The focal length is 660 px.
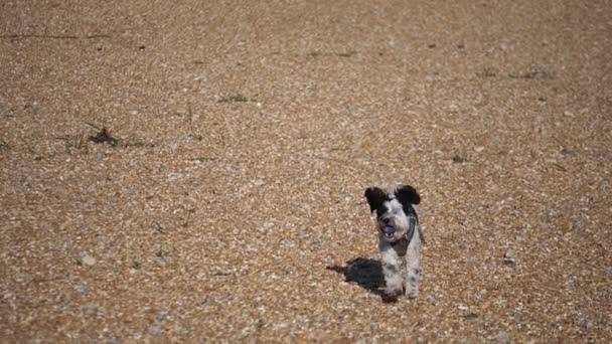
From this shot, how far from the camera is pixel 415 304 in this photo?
22.1ft

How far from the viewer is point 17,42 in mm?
13742

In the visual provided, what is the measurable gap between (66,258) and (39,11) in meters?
10.0

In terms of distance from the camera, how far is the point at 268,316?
6402 mm

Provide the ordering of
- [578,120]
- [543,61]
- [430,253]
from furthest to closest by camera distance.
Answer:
[543,61] → [578,120] → [430,253]

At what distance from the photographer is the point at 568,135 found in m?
11.8

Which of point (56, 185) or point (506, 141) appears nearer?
point (56, 185)

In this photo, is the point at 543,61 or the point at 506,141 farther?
the point at 543,61

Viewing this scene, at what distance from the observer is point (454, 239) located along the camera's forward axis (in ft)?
27.0

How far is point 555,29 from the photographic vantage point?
56.6ft

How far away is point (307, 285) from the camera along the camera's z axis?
697 centimetres

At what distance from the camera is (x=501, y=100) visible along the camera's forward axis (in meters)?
13.1

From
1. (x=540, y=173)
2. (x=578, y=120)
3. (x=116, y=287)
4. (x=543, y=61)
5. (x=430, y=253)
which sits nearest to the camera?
(x=116, y=287)

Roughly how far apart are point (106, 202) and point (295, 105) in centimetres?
478

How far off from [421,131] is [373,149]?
122 centimetres

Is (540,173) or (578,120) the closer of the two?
(540,173)

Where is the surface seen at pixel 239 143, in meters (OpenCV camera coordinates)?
(-1.08, -0.46, 10.72)

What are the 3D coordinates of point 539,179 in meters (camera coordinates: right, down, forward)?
(3.58, 0.12, 10.17)

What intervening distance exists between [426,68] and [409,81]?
934 mm

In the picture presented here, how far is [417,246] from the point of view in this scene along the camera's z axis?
634cm

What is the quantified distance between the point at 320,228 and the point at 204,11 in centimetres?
957

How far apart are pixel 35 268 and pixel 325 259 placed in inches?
122

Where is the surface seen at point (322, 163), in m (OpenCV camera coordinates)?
(0.26, -0.13, 10.25)
